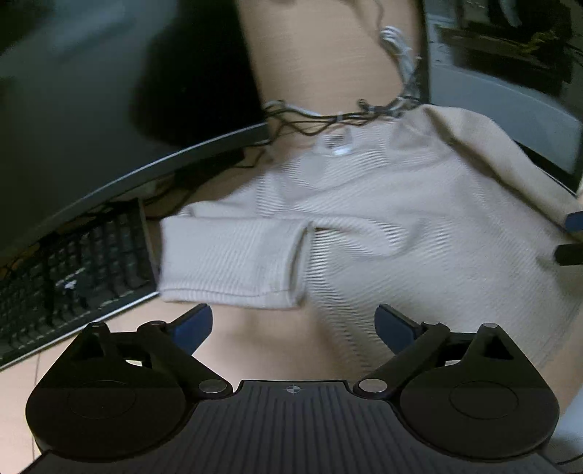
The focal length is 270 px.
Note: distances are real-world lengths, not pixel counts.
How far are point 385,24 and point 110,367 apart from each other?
61.6 cm

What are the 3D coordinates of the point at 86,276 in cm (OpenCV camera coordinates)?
(-23.2, 4.4, 23.9)

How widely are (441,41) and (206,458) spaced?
600 mm

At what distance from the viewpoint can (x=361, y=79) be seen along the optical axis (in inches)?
18.22

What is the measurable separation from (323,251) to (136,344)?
0.592 feet

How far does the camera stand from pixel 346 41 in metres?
0.408

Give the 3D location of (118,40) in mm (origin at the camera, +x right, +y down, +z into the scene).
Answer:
(-162, -182, 162)

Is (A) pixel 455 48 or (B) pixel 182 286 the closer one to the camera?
(B) pixel 182 286

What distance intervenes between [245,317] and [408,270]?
144mm

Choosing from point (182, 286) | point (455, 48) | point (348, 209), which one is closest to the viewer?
point (182, 286)

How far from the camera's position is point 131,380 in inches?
2.14

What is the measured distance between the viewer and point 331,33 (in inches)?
15.45

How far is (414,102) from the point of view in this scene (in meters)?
0.488

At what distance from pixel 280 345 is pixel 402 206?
177mm

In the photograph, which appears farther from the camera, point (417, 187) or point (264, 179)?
point (264, 179)

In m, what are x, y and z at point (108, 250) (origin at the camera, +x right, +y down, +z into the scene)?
(-0.208, 0.015, 0.257)

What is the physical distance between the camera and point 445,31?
0.334 meters

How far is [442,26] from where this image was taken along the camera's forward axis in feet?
1.090

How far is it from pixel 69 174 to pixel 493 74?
0.600 meters

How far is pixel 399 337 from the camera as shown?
10.9cm

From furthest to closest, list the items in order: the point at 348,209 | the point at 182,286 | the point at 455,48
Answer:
the point at 455,48 > the point at 348,209 > the point at 182,286

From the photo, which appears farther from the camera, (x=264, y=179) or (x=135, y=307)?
(x=264, y=179)

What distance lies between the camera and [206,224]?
24.6 centimetres
